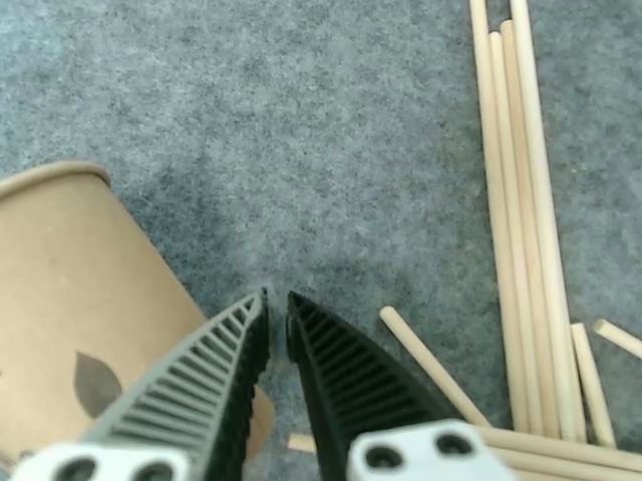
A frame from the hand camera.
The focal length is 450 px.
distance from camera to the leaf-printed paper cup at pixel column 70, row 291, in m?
0.097 metres

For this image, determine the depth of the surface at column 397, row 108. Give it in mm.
174 millimetres

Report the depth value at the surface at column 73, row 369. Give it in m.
0.094 metres

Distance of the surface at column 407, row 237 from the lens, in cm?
16.9 centimetres

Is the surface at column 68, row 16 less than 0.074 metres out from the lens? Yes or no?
no

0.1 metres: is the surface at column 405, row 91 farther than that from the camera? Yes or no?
yes

